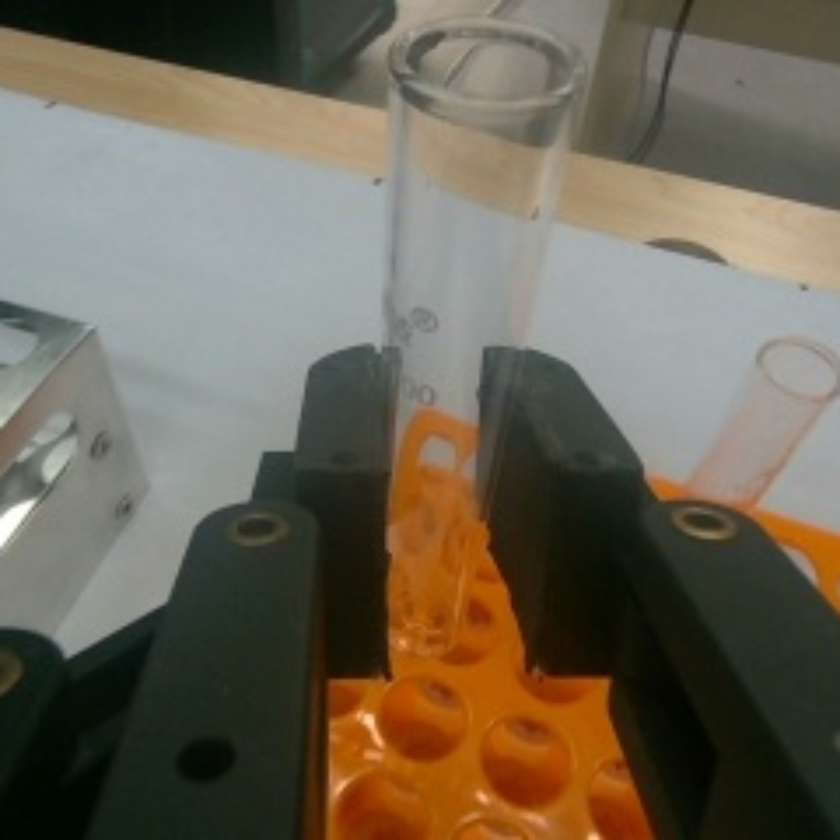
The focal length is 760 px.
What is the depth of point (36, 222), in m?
0.354
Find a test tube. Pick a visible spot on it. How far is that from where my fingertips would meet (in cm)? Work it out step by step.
Where the fingertips would meet: at (440, 464), depth ≈ 11.2 cm
Test tube: at (796, 379), depth ≈ 13.5 cm
Ahead = object depth − fingertip depth = 13.5 − 11.2 = 2.3 cm
Right of the fingertips ≈ 6.5 cm
Down from the fingertips ≈ -1.4 cm
Total distance = √(ahead² + right² + down²) = √(2.3² + 6.5² + (-1.4)²) = 7.0 cm
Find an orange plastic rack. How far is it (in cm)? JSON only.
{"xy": [477, 757], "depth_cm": 15.6}
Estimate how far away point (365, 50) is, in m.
1.898
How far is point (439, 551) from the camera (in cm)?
9.0
